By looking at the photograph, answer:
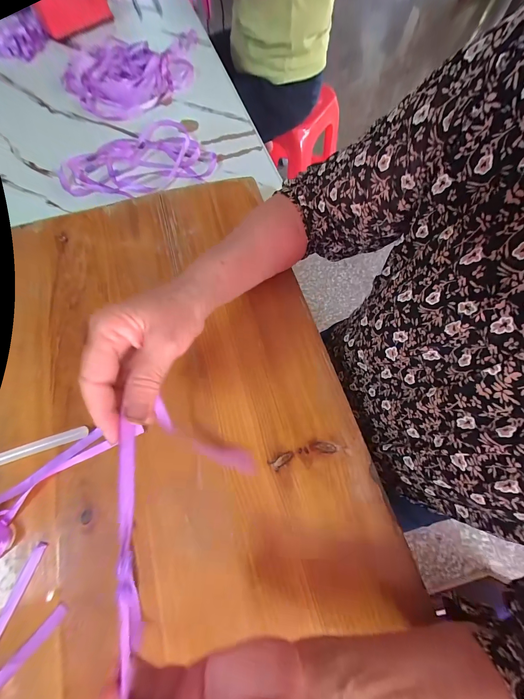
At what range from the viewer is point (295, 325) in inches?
13.33

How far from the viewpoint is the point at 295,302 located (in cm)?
34.7

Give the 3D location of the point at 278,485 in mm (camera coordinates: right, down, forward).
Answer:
(16, 133, 273)

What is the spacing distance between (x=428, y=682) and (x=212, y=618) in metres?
0.152

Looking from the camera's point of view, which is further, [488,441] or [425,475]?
[425,475]

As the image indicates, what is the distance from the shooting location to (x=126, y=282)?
0.351 metres

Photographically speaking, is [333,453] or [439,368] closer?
[439,368]

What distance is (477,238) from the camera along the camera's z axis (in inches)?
7.34

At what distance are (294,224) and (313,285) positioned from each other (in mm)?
962

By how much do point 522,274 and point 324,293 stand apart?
1.105 meters

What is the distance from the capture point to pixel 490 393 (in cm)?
18.6

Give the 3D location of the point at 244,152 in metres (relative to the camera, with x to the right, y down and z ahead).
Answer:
(-0.033, -0.363, 0.514)

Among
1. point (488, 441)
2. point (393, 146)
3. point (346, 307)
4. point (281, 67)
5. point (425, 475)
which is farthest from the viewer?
point (346, 307)

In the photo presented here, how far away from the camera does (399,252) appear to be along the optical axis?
0.264m

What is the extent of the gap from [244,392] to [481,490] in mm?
215

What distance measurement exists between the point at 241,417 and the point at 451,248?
9.26 inches

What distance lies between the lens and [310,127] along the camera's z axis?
97.5 cm

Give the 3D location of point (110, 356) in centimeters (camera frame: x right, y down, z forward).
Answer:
(-10.2, 0.5, 18.8)

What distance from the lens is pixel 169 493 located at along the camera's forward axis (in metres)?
0.269

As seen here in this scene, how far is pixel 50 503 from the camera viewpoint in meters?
0.267

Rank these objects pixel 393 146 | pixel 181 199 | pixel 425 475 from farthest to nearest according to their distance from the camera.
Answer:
pixel 181 199 > pixel 425 475 > pixel 393 146

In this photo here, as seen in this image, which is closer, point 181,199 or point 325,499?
point 325,499

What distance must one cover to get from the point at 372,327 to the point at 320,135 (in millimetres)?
1132
